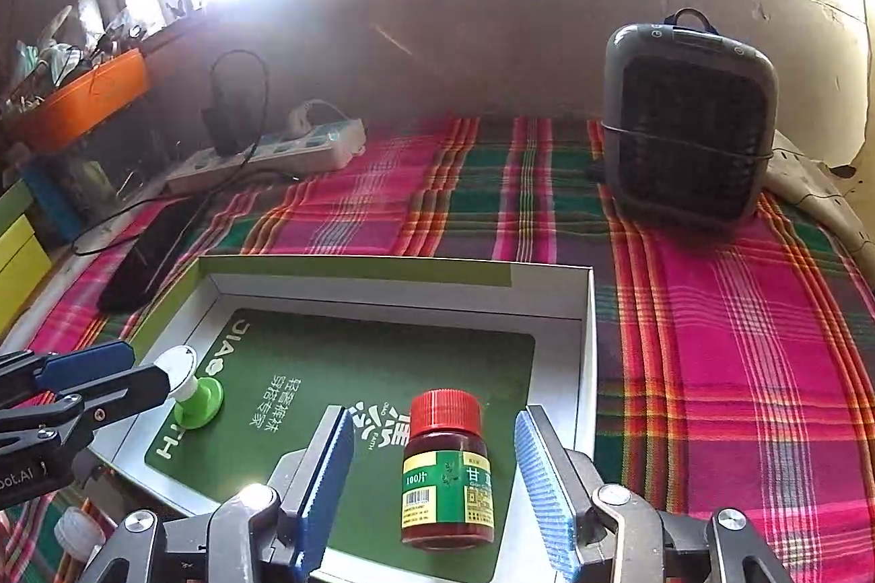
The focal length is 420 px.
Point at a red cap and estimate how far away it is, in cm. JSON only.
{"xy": [439, 408], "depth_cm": 15.0}
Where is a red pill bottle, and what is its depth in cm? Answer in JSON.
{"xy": [446, 460], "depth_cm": 13.2}
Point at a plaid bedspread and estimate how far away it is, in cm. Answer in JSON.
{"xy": [753, 381], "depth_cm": 16.0}
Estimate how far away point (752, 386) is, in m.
0.158
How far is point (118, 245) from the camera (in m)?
0.383
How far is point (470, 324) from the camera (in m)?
0.212
